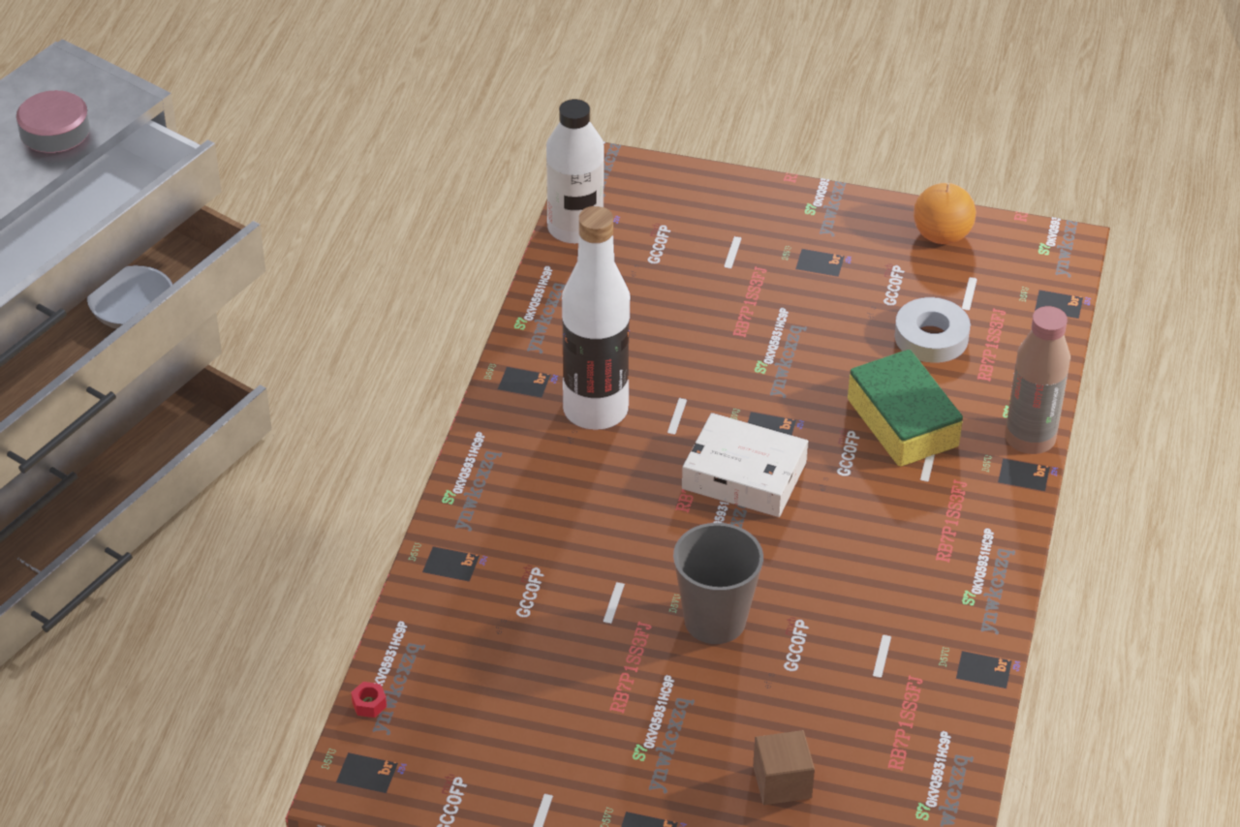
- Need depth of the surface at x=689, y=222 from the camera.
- About 2.65 m.
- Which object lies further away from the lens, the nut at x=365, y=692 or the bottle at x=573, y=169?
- The bottle.
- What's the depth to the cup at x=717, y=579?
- About 2.29 m.
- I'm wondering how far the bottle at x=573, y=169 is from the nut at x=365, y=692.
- About 0.60 m.
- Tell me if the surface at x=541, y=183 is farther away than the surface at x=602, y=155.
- Yep.
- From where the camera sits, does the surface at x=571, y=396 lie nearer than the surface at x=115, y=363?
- Yep.
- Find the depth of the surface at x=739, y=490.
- About 2.37 m.
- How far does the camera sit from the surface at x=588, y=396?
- About 2.42 m.
